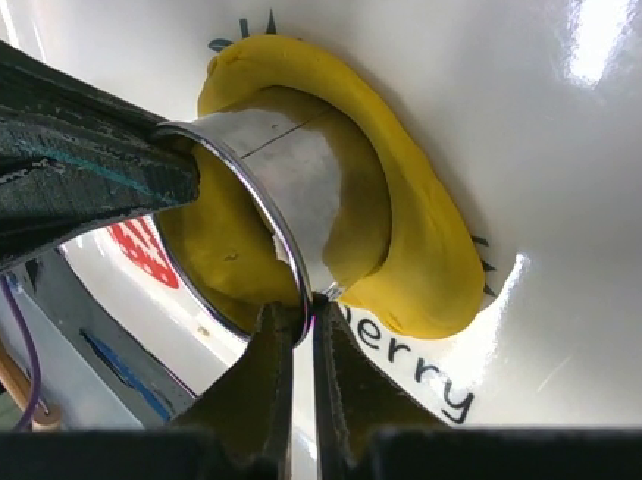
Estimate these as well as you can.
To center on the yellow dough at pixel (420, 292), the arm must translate right.
